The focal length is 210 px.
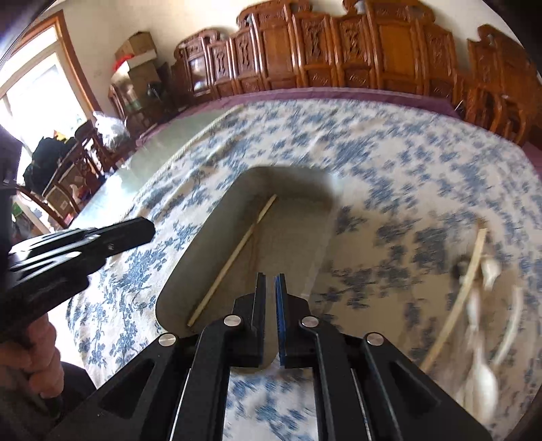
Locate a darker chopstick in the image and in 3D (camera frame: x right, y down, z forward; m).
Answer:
(253,253), at (-0.018, 0.027, 0.236)

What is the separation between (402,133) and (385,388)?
43.6 cm

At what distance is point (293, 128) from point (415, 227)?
1.076ft

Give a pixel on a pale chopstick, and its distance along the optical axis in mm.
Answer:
(228, 263), 233 mm

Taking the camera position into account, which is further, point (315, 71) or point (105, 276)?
point (315, 71)

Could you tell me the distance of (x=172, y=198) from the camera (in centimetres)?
35.0

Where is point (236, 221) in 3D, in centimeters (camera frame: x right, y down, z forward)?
(-4.1, -0.9, 25.0)

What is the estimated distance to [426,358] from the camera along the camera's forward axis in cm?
11.6

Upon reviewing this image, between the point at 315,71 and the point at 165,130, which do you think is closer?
the point at 165,130

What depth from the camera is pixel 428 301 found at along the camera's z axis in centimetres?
14.8

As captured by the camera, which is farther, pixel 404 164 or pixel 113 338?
pixel 404 164

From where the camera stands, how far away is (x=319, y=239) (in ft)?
0.740

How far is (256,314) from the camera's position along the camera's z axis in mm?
89

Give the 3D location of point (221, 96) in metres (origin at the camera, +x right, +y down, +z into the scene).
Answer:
(-0.370, -1.006, 1.331)

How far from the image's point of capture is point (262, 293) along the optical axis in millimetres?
103

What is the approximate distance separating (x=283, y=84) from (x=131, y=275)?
130.2 centimetres

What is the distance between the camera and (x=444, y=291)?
146 mm

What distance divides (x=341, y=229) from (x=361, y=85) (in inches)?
43.26

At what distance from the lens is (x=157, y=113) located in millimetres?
1395
